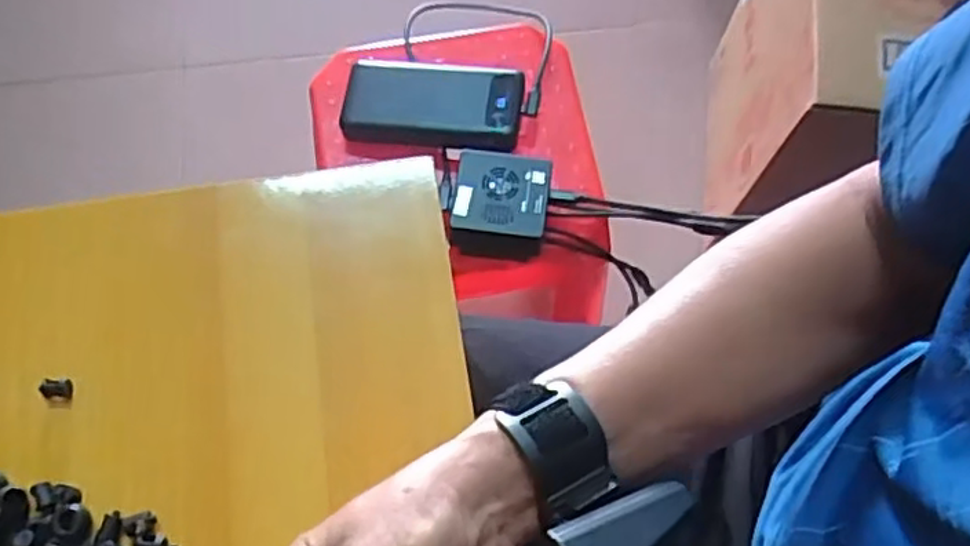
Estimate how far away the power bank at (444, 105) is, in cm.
71.4
